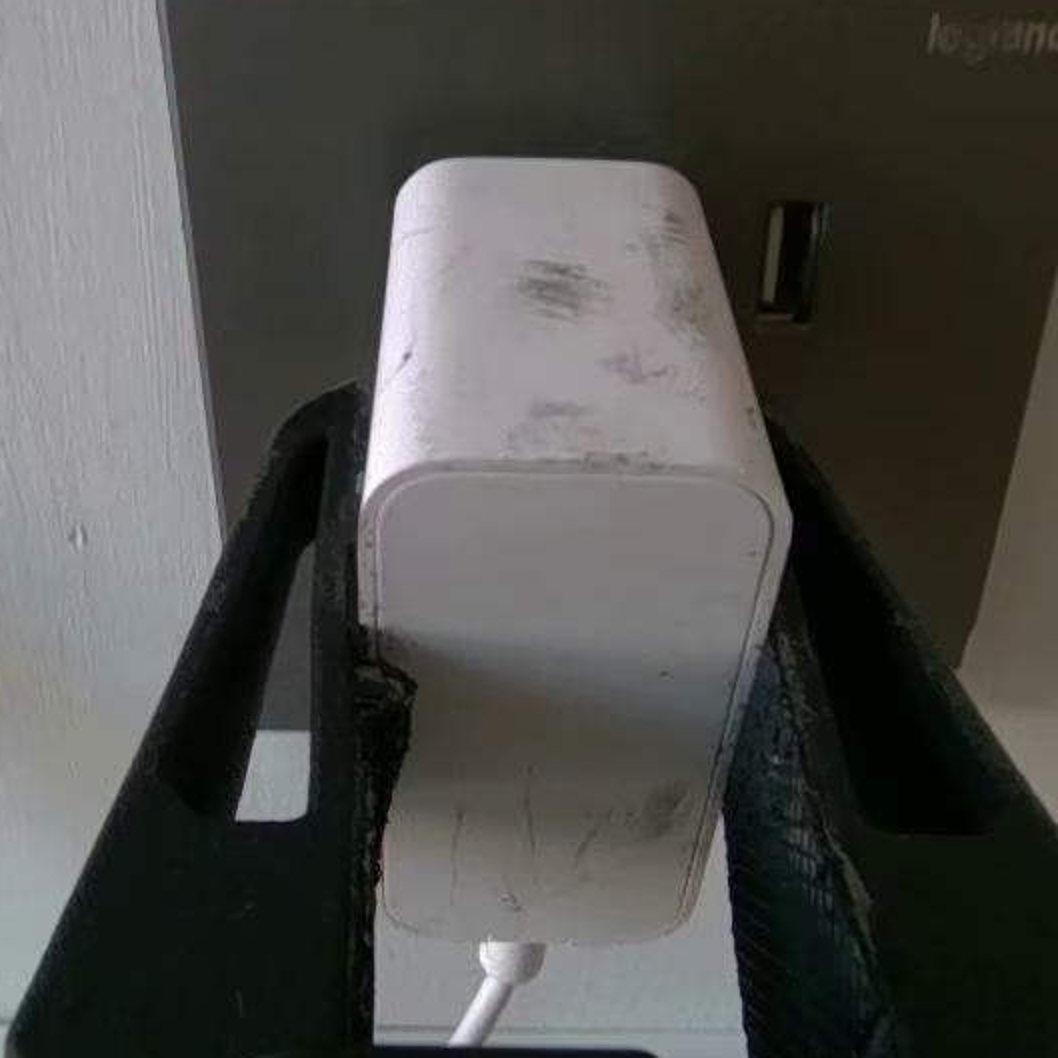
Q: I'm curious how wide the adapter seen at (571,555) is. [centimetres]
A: 2.9 cm
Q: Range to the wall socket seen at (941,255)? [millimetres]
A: 123 mm
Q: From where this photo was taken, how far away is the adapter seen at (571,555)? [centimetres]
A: 9.0 cm
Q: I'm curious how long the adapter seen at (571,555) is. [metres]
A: 0.069 m
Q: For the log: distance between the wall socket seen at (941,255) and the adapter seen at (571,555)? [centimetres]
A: 5.8 cm
